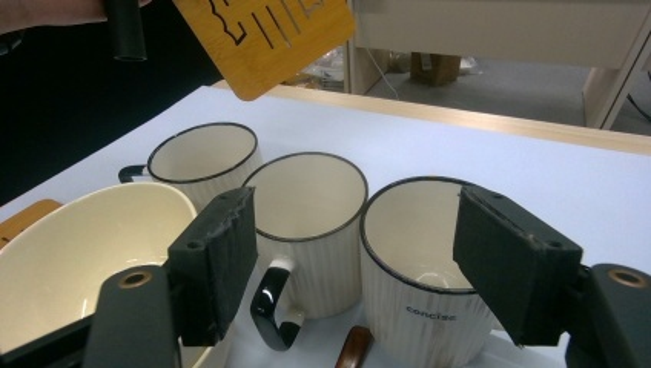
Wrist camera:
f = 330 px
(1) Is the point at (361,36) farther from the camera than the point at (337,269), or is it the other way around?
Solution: point at (361,36)
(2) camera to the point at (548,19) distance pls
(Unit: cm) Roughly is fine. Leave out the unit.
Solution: 131
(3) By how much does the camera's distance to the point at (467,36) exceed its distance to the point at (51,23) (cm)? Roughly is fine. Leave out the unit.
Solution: 127
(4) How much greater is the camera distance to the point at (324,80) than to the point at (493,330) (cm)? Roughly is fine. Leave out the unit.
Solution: 185
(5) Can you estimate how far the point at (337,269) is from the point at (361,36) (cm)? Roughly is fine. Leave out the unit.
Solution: 172
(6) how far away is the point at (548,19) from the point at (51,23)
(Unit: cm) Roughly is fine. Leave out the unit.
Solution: 162
